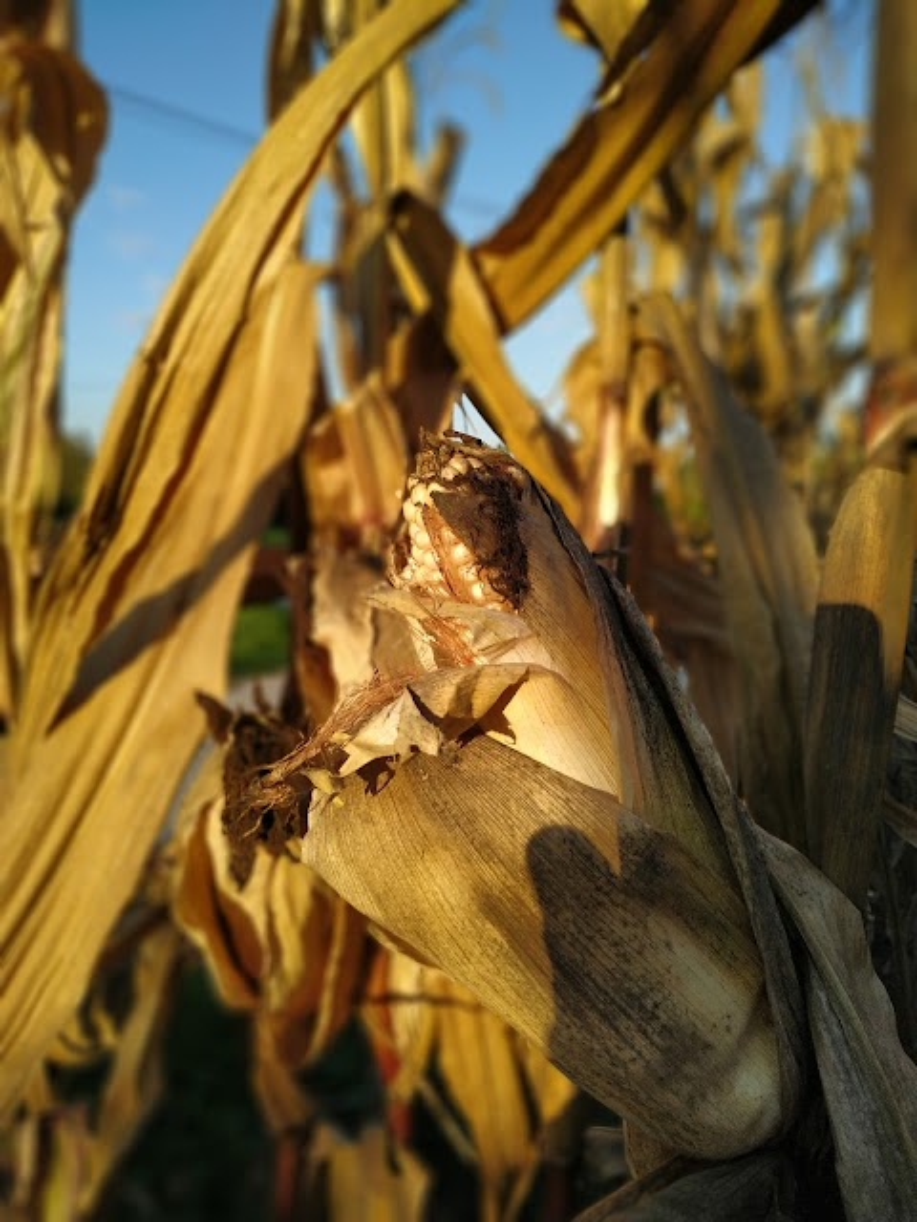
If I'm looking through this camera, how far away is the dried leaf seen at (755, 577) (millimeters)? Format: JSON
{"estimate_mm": 781}

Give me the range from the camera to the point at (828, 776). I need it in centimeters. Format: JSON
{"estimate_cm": 64.9}

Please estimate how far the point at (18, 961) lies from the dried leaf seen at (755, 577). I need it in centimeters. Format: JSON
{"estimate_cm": 39.5}

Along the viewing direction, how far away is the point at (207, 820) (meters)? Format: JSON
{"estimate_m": 0.863}

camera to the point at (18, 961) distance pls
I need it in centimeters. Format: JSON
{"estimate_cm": 79.4}

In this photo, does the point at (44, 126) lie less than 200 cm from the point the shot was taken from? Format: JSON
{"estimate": true}

